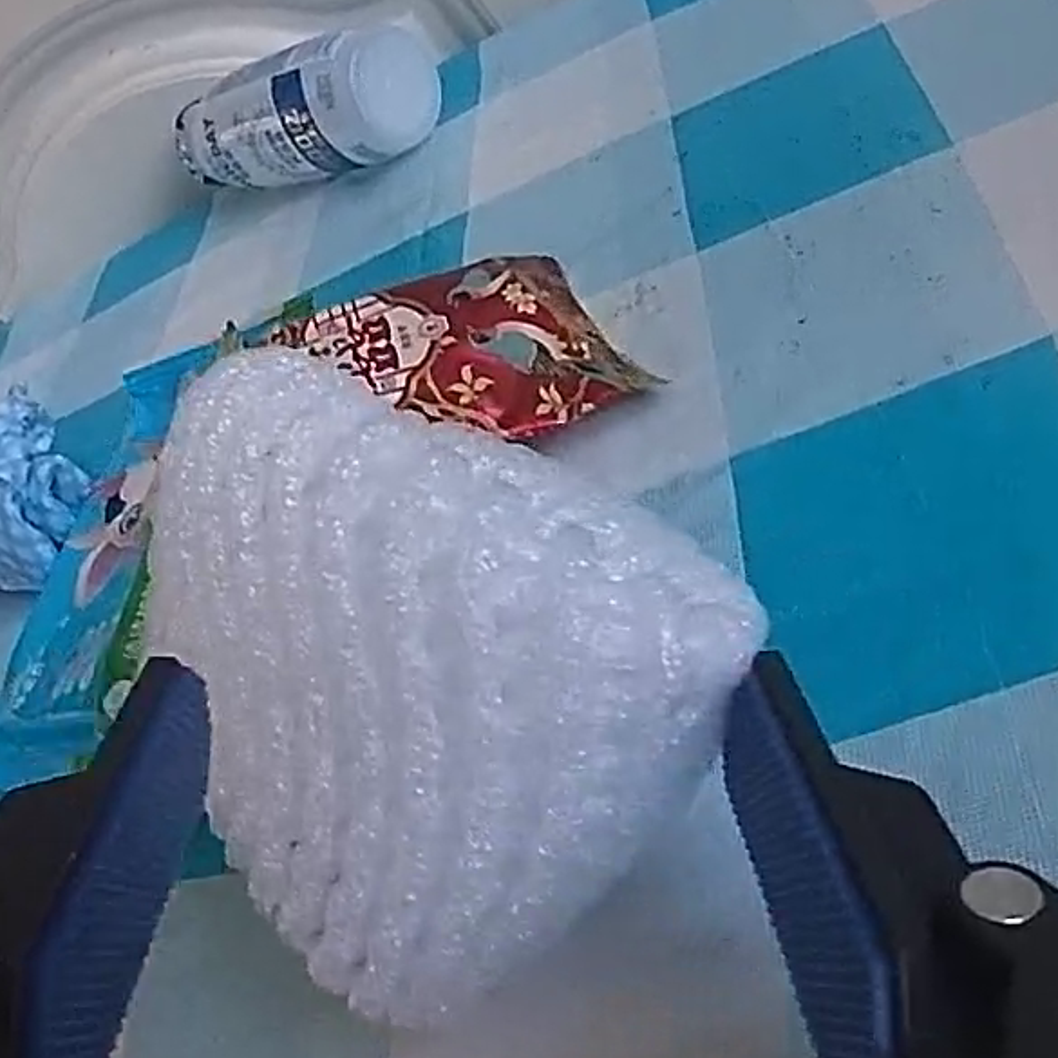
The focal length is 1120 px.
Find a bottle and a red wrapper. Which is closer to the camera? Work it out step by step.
Bottle: at (355, 96), depth: about 30.4 cm
Red wrapper: at (494, 340), depth: about 20.7 cm
Compare the depths: 20.7 < 30.4
Closer to the camera: red wrapper
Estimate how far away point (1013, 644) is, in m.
0.130
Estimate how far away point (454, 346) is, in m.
0.207
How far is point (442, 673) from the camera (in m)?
0.111
